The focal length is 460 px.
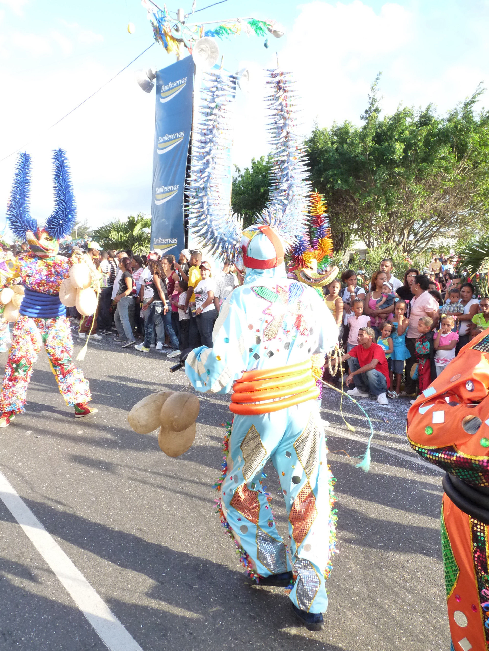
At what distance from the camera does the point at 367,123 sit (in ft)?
56.1

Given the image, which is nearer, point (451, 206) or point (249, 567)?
point (249, 567)

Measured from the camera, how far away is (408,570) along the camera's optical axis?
260cm

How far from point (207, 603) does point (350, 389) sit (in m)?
4.64

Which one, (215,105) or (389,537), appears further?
(389,537)

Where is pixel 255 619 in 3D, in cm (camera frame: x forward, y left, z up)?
(217, -5, -138)

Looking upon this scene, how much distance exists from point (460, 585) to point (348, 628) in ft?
3.60

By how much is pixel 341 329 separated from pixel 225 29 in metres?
9.40

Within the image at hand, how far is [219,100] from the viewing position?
224 centimetres

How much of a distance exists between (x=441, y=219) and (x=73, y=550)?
1880cm

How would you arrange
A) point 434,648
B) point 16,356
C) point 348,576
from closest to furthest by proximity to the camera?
point 434,648
point 348,576
point 16,356

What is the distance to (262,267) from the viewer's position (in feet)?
7.18

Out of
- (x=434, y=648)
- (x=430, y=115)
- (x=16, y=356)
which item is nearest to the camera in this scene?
(x=434, y=648)

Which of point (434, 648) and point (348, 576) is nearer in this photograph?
point (434, 648)

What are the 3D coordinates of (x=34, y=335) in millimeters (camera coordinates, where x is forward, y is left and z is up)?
(4488, 2031, -97)

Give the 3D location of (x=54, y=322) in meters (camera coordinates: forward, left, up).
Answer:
(4.56, 1.87, 0.03)

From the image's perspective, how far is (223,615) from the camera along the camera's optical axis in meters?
2.20

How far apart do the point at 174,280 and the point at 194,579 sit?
6.87 metres

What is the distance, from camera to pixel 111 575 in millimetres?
2459

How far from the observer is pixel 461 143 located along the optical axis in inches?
644

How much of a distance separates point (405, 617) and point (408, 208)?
1717cm

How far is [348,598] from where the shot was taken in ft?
7.71

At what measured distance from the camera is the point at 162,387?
6309 millimetres
